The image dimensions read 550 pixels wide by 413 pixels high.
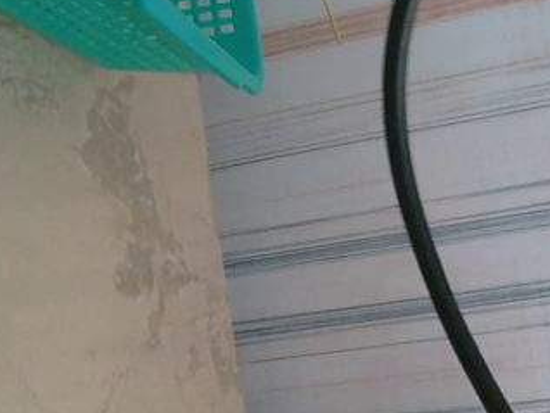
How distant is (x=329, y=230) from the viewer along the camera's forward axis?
70.6 cm

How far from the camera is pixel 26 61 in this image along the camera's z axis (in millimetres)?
390

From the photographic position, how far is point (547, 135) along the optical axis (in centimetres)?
66.4

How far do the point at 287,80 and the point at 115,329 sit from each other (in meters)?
0.386

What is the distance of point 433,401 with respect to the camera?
2.189 ft

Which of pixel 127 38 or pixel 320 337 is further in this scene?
pixel 320 337

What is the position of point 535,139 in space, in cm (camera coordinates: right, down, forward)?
(25.6, -6.5, 66.7)

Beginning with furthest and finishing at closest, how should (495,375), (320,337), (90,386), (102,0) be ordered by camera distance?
1. (320,337)
2. (495,375)
3. (90,386)
4. (102,0)

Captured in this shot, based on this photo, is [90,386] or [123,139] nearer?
[90,386]

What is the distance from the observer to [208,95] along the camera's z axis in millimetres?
750

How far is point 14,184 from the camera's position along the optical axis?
356 mm

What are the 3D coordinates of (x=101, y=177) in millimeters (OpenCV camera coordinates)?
(-114, -19, 449)

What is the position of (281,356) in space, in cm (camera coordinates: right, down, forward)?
(0.6, 16.0, 70.7)

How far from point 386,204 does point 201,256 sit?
0.208m

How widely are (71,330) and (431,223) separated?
41.1cm

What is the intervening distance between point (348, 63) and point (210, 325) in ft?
1.026

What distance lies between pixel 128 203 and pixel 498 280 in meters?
0.381

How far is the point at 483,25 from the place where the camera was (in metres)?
0.687

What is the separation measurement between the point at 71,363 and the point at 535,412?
47.3cm

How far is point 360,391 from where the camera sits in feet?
2.247

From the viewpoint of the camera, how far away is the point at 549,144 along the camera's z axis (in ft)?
2.176

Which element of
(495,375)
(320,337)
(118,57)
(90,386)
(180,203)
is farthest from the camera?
(320,337)

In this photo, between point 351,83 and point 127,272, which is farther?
point 351,83
